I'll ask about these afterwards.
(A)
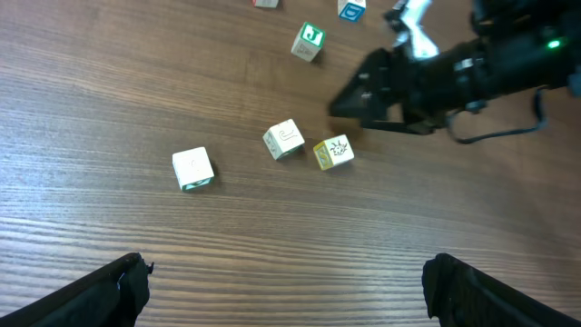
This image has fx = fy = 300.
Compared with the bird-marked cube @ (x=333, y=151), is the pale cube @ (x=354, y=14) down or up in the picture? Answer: up
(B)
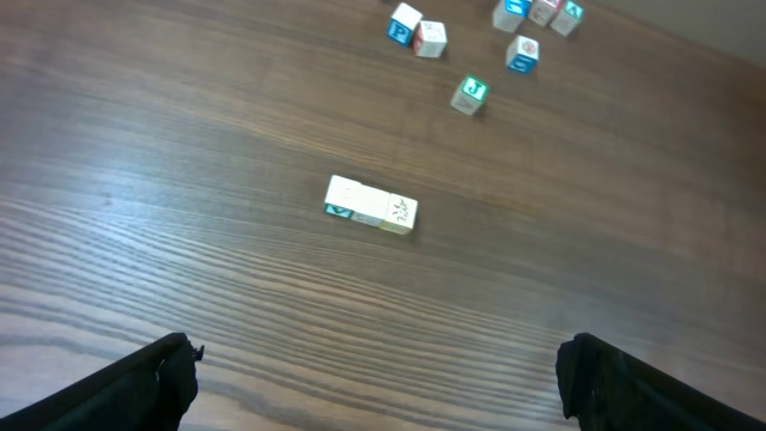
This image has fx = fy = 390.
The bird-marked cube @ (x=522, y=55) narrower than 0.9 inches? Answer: no
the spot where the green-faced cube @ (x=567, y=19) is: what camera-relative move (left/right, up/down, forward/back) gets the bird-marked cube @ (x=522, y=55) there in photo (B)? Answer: right: 3.3 inches, up: 2.9 inches and forward: 2.0 inches
